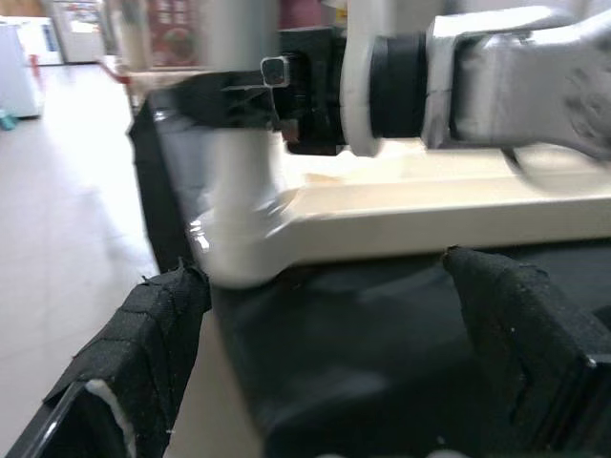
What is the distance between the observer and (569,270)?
265 mm

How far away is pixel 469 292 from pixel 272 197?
0.547 ft

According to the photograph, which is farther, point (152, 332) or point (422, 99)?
point (422, 99)

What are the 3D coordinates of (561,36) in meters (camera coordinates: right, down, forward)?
(0.088, -0.067, 0.134)

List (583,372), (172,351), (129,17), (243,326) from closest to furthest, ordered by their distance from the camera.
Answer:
(583,372), (172,351), (243,326), (129,17)

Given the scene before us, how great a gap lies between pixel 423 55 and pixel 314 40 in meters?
0.05

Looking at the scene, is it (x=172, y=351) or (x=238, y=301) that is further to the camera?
(x=238, y=301)

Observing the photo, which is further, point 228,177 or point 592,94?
point 228,177

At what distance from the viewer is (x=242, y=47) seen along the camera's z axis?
0.18 m

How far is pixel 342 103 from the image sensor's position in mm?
176

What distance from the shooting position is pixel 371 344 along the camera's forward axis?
20.5cm

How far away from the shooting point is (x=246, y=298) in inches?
9.36

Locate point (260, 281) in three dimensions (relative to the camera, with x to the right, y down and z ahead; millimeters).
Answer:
(-32, 35, 252)

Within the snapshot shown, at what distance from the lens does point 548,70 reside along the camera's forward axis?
5.41 inches

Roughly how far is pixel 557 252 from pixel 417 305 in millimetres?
134

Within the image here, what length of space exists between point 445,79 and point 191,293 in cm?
13.0

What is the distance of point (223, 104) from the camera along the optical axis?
0.615 ft

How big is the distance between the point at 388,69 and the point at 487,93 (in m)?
0.04

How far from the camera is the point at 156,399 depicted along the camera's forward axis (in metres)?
0.07

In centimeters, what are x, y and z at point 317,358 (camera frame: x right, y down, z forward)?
(0.4, 6.7, 19.8)

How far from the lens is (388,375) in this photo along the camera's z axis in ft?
0.62

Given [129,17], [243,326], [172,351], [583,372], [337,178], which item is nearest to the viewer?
[583,372]

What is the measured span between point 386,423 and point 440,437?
0.03 meters
